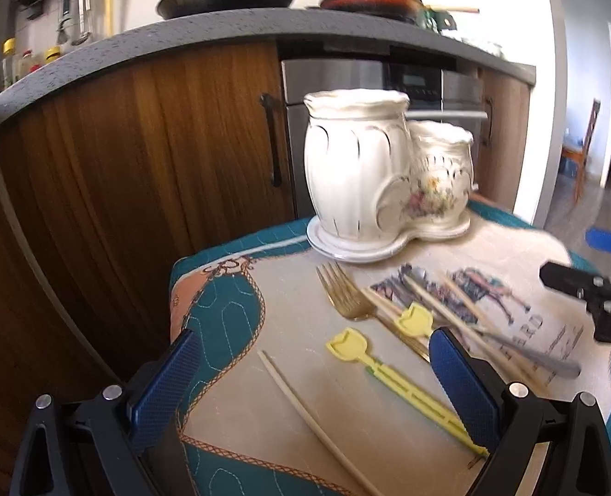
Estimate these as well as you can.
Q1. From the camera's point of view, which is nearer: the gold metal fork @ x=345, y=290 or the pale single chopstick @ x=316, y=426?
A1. pale single chopstick

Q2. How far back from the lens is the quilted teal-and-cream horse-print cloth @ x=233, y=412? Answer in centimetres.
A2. 14.9

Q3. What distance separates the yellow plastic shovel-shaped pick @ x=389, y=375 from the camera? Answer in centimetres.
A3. 15.8

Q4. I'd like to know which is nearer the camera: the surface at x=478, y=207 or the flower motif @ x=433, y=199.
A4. flower motif @ x=433, y=199

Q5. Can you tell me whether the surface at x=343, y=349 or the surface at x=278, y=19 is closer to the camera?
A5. surface at x=343, y=349

